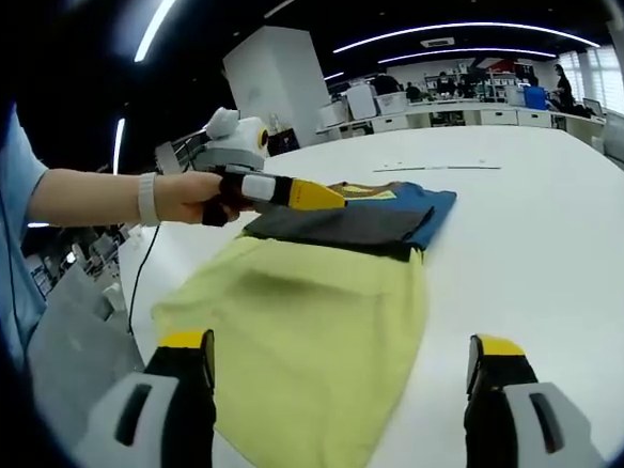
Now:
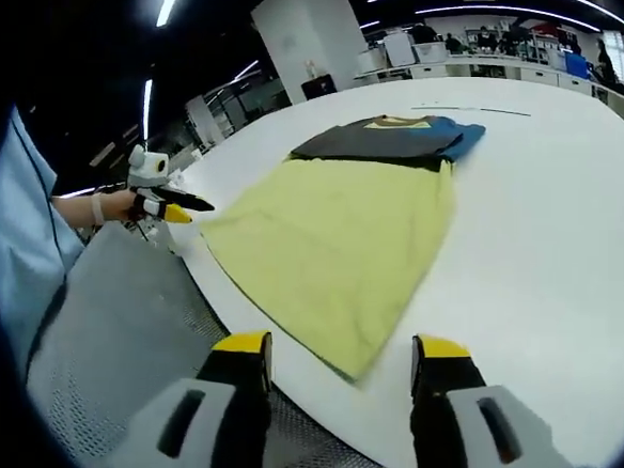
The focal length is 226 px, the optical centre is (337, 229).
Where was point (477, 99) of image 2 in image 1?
[443, 156]
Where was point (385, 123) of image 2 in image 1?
[346, 193]
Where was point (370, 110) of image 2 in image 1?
[330, 176]
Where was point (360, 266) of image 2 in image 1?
[321, 394]
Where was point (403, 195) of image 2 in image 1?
[368, 297]
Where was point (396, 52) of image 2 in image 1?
[358, 105]
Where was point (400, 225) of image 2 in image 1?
[365, 342]
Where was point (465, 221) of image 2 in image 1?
[441, 327]
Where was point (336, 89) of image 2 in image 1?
[298, 144]
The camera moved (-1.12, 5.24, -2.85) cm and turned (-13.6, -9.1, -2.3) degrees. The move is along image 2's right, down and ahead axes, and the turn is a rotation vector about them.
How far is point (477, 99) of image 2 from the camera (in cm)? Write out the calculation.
In image 1: (443, 156)
Lens distortion: too large to triangulate
Estimated depth ≈ 42.2 cm
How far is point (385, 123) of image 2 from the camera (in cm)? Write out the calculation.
In image 1: (346, 193)
Lens distortion: too large to triangulate
Estimated depth ≈ 41.0 cm
